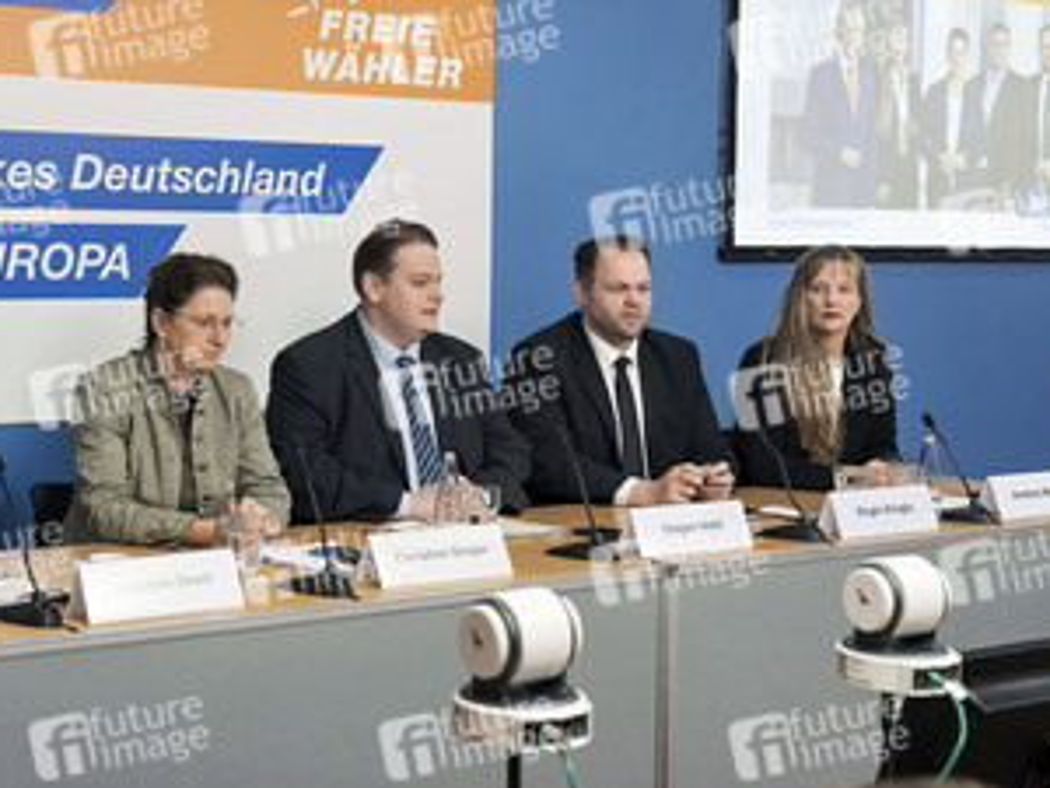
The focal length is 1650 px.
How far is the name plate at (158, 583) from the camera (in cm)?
252.0
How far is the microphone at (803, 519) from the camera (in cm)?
332.0
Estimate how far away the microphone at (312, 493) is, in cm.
271.5
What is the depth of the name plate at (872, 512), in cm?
335.9
